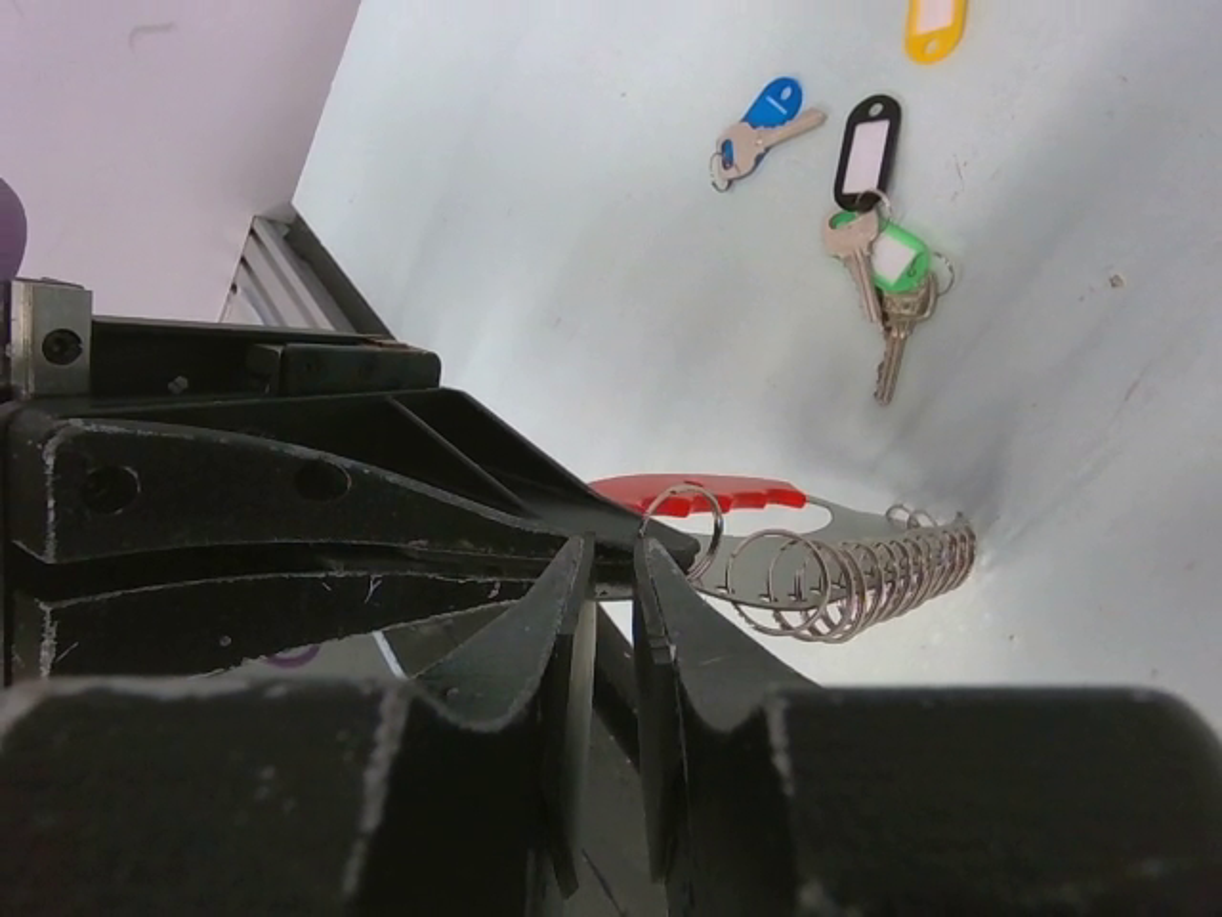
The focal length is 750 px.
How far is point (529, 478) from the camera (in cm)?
18.5
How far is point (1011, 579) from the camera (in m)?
0.262
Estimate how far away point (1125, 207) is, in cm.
24.3
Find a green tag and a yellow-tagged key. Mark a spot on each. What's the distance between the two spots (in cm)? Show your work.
Green tag: at (898, 256), depth ≈ 28.9 cm
Yellow-tagged key: at (927, 33), depth ≈ 28.6 cm
Difference across the image ≈ 8.7 cm
Depth difference = 28.9 - 28.6 = 0.3 cm
Total distance = √(difference across the image² + depth difference²) = √(8.7² + 0.3²) = 8.7 cm
